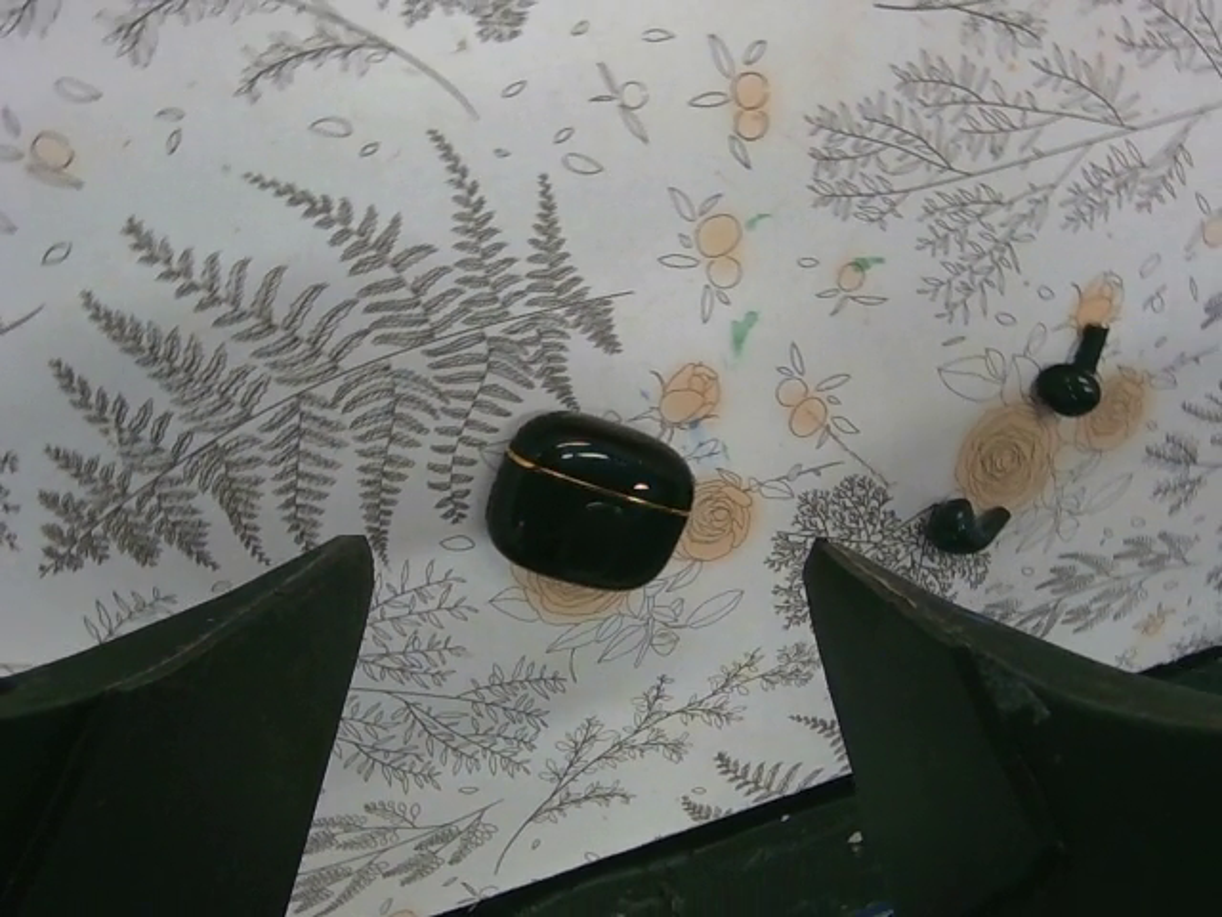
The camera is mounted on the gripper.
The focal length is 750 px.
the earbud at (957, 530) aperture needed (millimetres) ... 15
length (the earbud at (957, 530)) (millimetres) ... 24
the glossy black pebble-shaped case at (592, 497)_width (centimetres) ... 5.0
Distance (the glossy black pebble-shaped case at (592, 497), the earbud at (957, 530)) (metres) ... 0.125
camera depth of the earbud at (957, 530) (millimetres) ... 237
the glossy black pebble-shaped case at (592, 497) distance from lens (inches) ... 7.5
